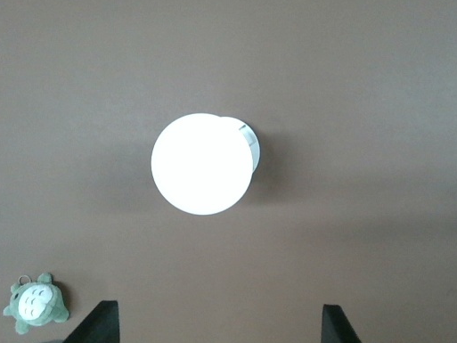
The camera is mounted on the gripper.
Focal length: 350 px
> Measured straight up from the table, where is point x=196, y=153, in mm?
228
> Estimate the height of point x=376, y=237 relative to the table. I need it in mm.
0
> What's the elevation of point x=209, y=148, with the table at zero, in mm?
226
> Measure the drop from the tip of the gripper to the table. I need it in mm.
467
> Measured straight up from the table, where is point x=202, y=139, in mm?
226
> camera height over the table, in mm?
621
